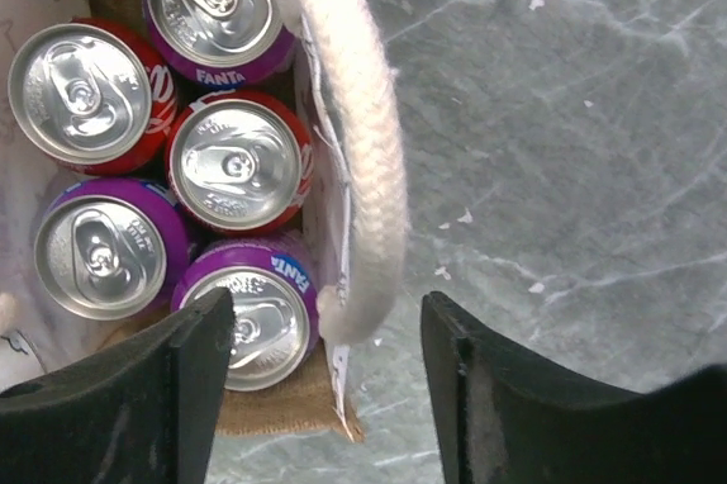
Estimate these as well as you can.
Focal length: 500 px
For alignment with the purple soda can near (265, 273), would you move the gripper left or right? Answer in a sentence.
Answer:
To line up with the purple soda can near (265, 273), the gripper must shift left.
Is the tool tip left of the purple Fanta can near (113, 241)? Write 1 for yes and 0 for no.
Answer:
0
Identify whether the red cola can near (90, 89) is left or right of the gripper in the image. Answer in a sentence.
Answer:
To reach the red cola can near (90, 89), the hand has to go left.
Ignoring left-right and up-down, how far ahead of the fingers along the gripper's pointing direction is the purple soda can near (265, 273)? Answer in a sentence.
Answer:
Along the gripper's pointing direction, the purple soda can near (265, 273) lies ahead of the fingertips by 3.9 centimetres.
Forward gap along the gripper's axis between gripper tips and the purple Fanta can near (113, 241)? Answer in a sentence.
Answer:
The remaining forward travel before the fingers are even with the purple Fanta can near (113, 241) is 4.9 centimetres.
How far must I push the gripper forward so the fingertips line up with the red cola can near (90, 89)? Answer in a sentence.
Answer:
The gripper's remaining advance to be level with the red cola can near (90, 89) is 8.8 centimetres.
